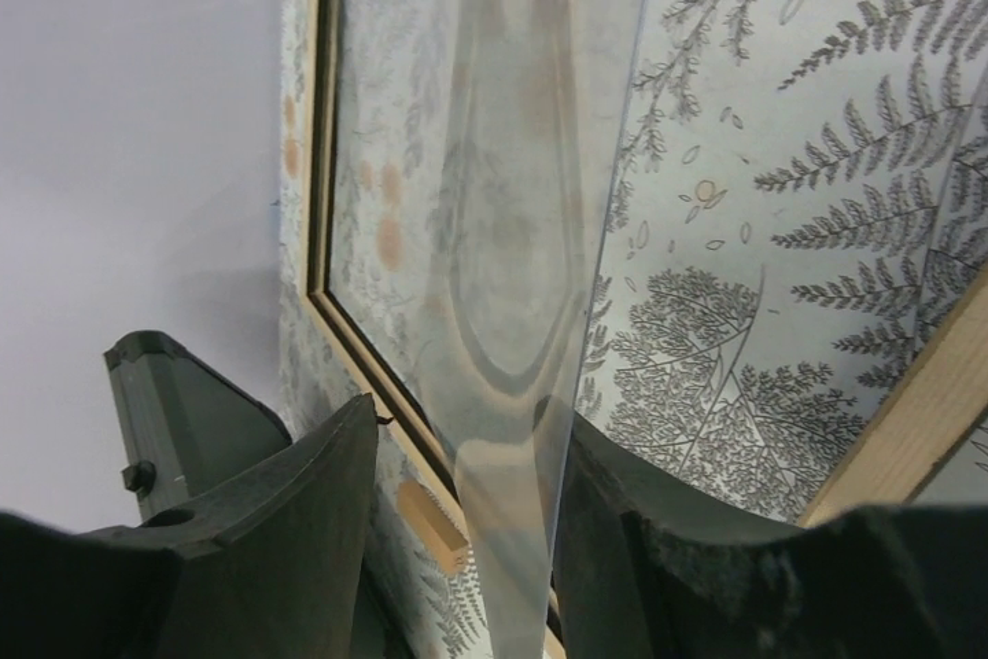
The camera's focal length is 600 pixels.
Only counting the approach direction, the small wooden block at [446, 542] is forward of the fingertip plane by 6.8 cm.
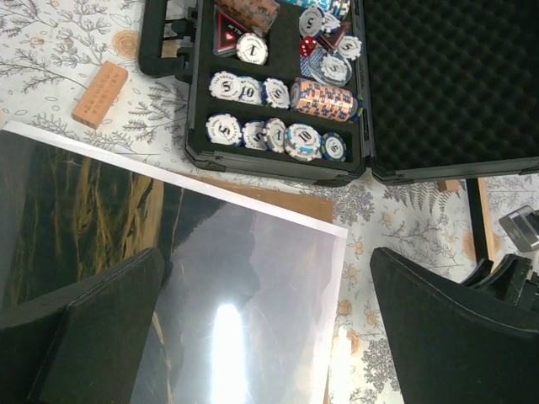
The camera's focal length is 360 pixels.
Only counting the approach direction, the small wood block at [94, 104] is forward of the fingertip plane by 24.0 cm.
